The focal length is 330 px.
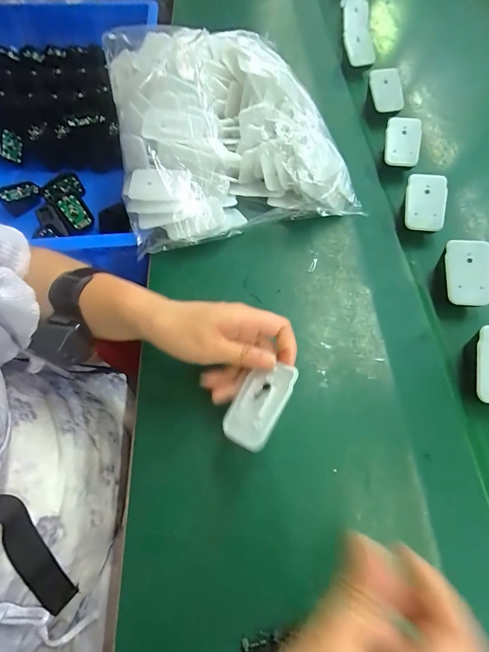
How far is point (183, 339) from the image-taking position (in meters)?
0.249

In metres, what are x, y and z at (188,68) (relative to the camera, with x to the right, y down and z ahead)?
(-0.066, -0.304, 0.386)

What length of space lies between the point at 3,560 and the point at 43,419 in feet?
0.365

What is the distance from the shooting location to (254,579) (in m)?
0.301

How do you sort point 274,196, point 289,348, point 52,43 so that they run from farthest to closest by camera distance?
point 52,43 > point 274,196 > point 289,348

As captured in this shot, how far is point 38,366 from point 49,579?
190 mm

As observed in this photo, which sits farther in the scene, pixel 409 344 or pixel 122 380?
pixel 122 380

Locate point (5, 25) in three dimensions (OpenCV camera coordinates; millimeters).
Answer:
(-451, -567, 615)

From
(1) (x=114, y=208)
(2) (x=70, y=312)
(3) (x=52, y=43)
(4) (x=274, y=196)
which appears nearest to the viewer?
(2) (x=70, y=312)

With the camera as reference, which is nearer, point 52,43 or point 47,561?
point 47,561

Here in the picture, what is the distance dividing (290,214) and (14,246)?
0.929 feet

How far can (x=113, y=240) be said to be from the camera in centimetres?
37.9

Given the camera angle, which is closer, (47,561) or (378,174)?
(47,561)

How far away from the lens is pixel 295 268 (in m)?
0.375

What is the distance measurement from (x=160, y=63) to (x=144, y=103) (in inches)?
2.30

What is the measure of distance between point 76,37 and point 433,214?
2.326 feet

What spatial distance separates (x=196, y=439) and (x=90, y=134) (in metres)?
0.536

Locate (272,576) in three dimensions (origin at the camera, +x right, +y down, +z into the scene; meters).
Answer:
(0.026, 0.231, 0.300)

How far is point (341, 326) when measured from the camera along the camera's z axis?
337mm

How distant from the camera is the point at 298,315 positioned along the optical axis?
0.346m

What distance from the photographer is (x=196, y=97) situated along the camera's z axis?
373 millimetres

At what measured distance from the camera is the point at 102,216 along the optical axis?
51.6cm

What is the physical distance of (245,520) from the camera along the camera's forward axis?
322 mm
